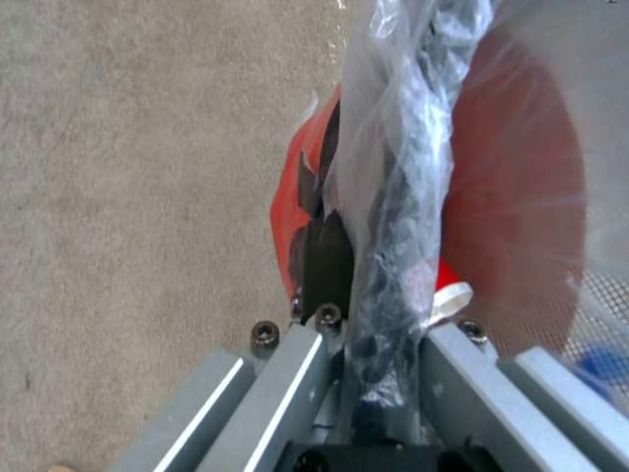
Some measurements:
For this image, determine the depth of the liner at 400,197.
[1] 4.3 centimetres
[2] 16.1 centimetres
[3] 31.3 centimetres
[4] 8.3 centimetres
=> [4] 8.3 centimetres
Is the camera more than 60 centimetres away from the point at 42,409?
[1] No
[2] Yes
=> [1] No
Depth to the point at 285,54, please.
[1] 25.6 centimetres
[2] 47.0 centimetres
=> [2] 47.0 centimetres
